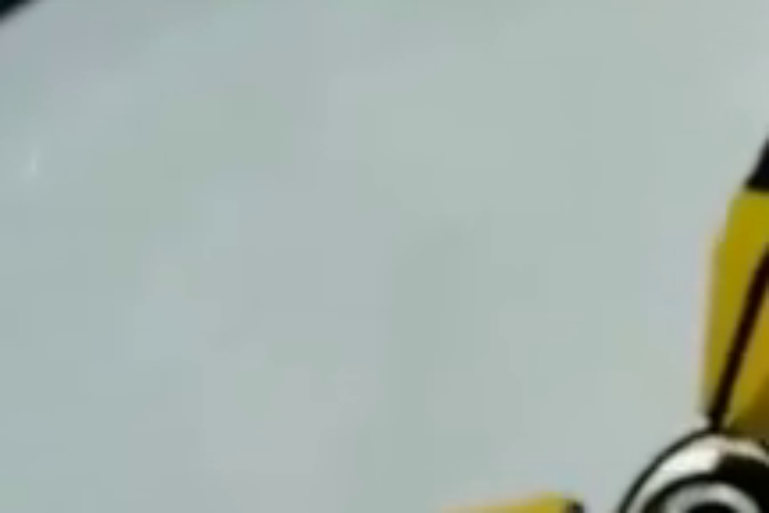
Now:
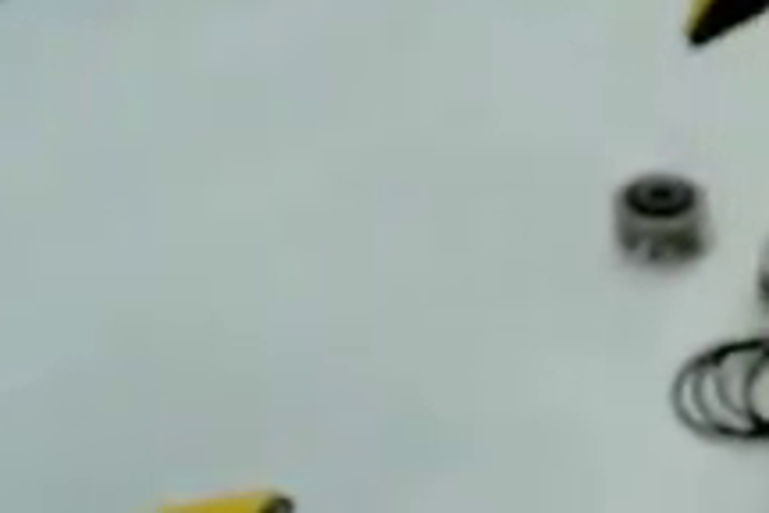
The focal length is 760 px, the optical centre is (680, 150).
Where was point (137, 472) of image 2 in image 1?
out of view
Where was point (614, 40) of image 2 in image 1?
[524, 105]
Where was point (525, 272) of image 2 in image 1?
out of view
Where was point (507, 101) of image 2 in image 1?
[364, 263]
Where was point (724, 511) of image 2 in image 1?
out of view
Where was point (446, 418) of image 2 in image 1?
out of view
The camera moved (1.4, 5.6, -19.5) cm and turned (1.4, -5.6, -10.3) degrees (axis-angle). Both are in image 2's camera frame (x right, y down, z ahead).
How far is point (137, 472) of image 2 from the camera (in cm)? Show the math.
Match in image 1: out of view, so can't triangulate
Estimated depth ≈ 20.5 cm
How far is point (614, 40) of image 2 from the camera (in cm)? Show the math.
Match in image 1: (524, 105)
Lens distortion: small
Without the rotation = (524, 105) rotated by (-1.4, 5.6, 10.3) degrees = (609, 104)
Shift in y = 104 − 40 = 64 px
Pixels from centre = 104 − 150 = -46 px
Depth = (focal length × move down − pixels from centre × move ahead) ÷ shift = (760 × 5.6 − (-46) × (-19.5)) ÷ 64 = (4256 − 897) ÷ 64 = 3359 ÷ 64 = 52.5 cm
